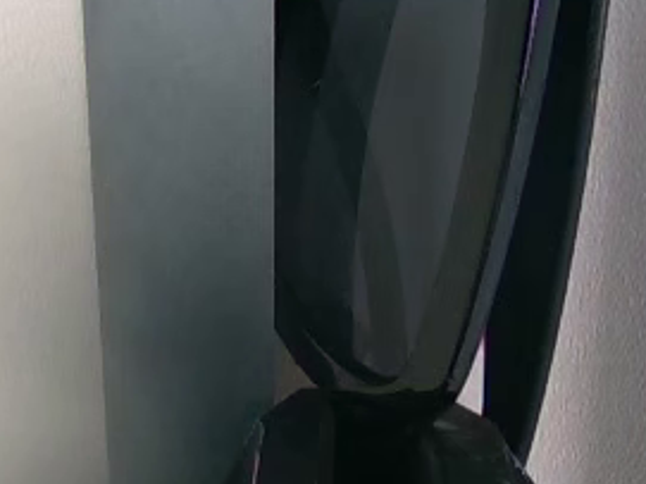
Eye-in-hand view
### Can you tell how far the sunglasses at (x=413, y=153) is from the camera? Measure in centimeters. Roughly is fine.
11 centimetres

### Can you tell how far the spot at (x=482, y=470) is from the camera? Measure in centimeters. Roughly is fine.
10 centimetres

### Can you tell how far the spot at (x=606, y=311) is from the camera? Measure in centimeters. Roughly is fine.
16 centimetres

